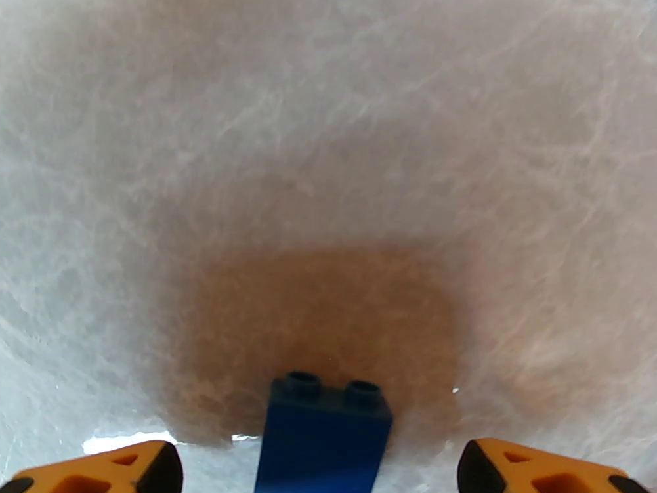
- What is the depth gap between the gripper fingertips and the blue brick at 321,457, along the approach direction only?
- 5 mm
